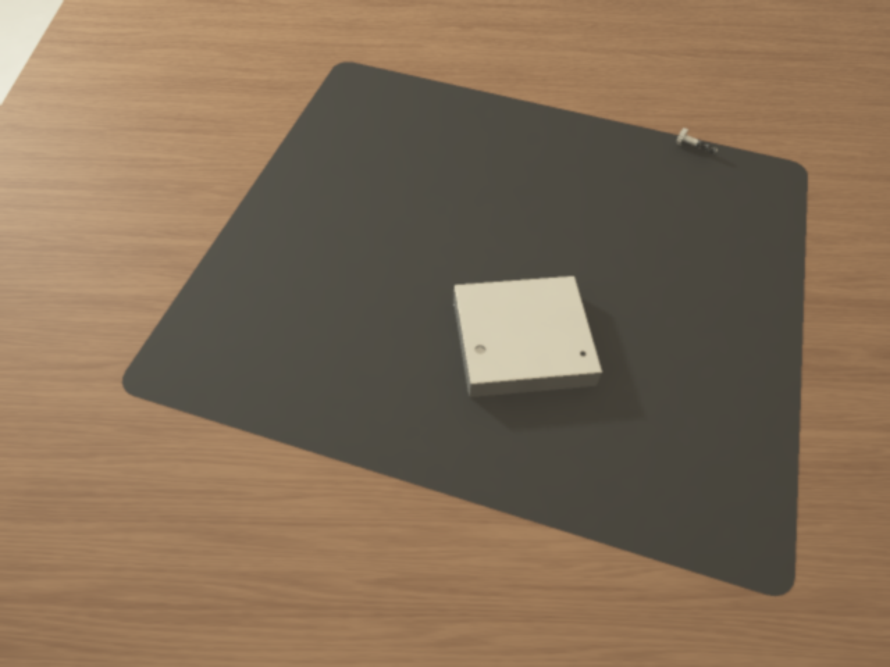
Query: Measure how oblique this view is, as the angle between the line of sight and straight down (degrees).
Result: 35
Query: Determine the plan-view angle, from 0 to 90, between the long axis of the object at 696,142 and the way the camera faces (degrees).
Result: 57
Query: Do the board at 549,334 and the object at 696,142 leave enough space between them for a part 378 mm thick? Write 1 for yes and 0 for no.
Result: 0
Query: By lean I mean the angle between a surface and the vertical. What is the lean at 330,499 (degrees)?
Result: 90
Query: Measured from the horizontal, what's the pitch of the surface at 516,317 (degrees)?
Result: 0
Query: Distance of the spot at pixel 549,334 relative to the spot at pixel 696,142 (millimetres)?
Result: 253
